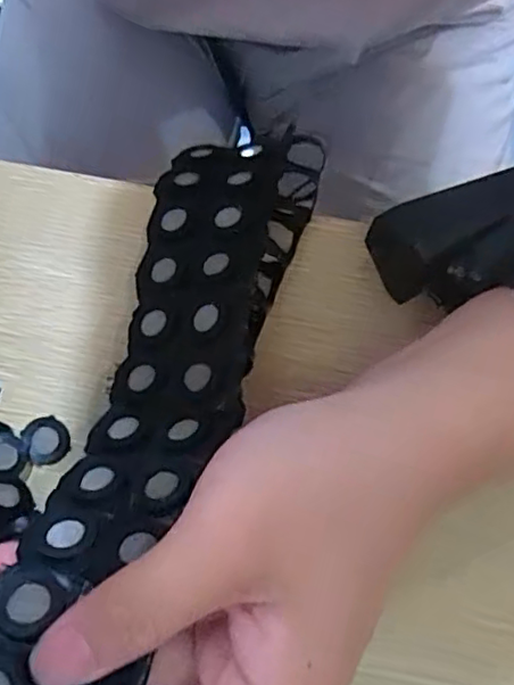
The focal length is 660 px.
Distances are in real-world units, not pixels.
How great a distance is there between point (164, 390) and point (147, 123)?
296 millimetres

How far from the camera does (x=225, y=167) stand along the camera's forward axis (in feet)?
0.946

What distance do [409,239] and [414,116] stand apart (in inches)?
9.90

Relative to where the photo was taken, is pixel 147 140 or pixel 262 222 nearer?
pixel 262 222

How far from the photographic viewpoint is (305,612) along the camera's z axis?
0.157 meters

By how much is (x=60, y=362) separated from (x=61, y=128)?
24.9 centimetres

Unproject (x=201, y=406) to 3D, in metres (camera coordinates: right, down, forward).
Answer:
(-0.020, 0.023, 0.228)

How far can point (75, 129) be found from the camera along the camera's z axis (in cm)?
45.7

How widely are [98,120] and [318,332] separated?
275 mm

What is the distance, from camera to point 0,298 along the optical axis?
0.276 metres

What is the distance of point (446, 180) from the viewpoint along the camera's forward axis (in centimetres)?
46.4

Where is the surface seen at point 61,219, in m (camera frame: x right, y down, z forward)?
(-0.084, -0.052, 0.284)

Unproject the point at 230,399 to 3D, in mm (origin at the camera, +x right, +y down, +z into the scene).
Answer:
(-10, 21, 229)

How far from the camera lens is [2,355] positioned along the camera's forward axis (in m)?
0.270

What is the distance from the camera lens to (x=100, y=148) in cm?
46.6

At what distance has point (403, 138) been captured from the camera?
470 millimetres

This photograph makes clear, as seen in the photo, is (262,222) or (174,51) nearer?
(262,222)

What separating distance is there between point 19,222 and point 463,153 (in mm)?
323

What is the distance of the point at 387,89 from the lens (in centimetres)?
47.2
